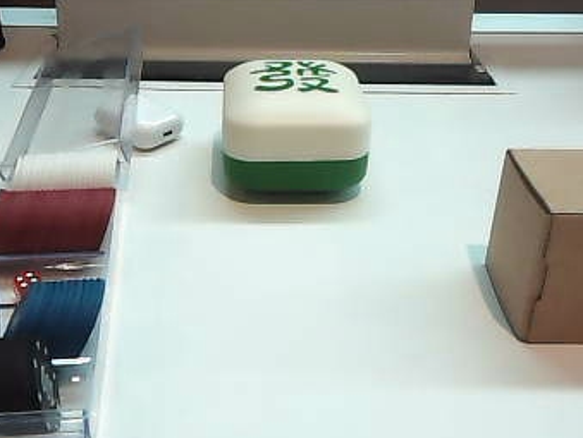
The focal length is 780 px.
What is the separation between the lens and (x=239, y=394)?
32.3 centimetres

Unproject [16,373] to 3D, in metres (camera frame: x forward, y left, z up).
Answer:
(0.275, 0.098, -0.055)

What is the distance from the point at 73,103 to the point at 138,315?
0.844ft

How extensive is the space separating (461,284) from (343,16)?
0.362 metres

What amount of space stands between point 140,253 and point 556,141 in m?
0.302

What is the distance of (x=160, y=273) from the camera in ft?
1.291

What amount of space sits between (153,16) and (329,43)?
6.21 inches

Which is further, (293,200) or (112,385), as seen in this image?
(293,200)

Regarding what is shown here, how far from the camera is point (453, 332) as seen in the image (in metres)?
0.363

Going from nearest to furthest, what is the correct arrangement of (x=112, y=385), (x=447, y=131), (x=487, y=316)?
(x=112, y=385) < (x=487, y=316) < (x=447, y=131)

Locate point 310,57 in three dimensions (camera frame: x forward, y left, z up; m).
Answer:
(0.686, -0.017, 0.143)

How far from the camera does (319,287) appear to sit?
15.29 inches

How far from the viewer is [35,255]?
370 millimetres

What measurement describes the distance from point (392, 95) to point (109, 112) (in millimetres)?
220

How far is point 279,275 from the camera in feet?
1.299

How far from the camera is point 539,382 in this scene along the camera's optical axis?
0.337 m

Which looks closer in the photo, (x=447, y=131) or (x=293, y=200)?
(x=293, y=200)

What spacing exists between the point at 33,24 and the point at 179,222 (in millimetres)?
384

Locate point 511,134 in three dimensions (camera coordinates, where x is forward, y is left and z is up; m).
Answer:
(0.550, -0.152, 0.059)

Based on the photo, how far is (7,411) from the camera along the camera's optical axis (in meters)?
0.276

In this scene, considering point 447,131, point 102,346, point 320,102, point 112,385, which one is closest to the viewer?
point 112,385

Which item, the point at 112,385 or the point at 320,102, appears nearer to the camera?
the point at 112,385

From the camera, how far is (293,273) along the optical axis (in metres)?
0.398
